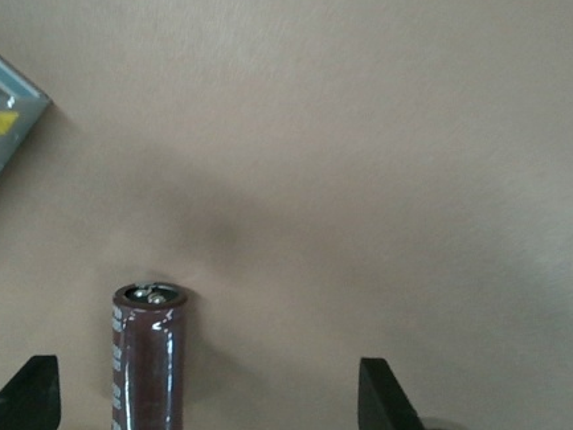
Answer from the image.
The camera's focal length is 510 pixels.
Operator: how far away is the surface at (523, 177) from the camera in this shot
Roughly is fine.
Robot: approximately 204mm
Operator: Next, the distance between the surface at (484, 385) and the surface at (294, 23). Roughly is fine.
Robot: approximately 165mm
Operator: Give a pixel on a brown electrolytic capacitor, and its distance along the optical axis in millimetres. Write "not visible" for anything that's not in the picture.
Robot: (147, 368), 197mm
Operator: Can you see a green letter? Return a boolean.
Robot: false
